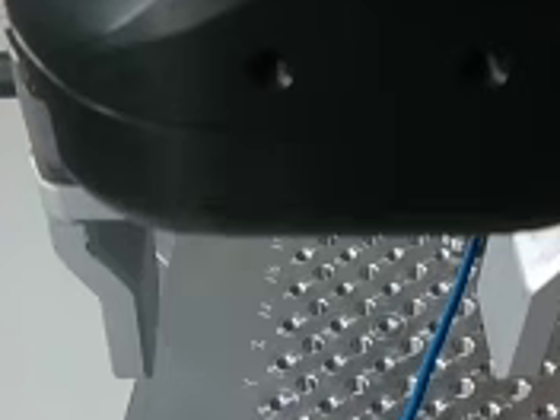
Prompt: Estimate the distance between the camera and point (224, 383).
a. 0.82 metres
b. 0.38 metres
Response: b.

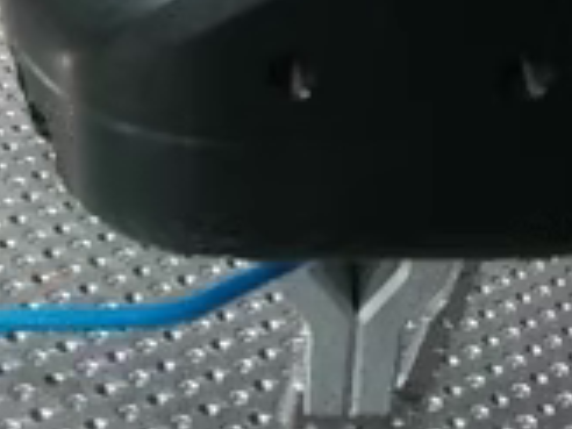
Prompt: Estimate the distance between the camera and point (40, 141).
a. 0.54 metres
b. 0.32 metres
c. 0.91 metres
d. 1.53 metres
Response: a.

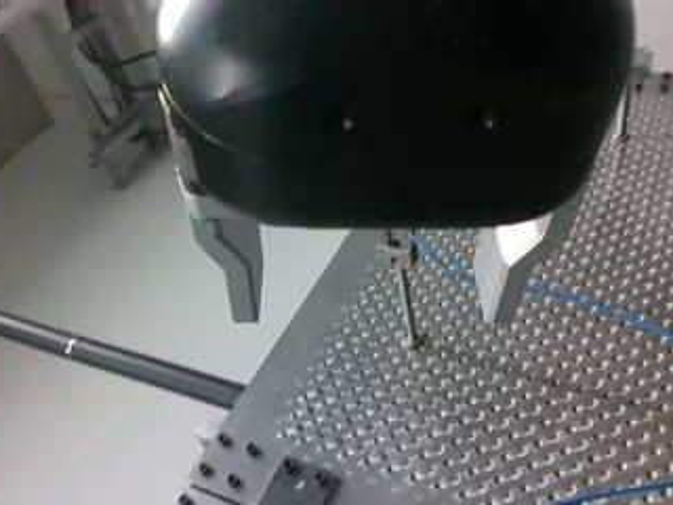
Prompt: Estimate the distance between the camera and point (446, 243).
a. 0.70 metres
b. 1.17 metres
Response: a.

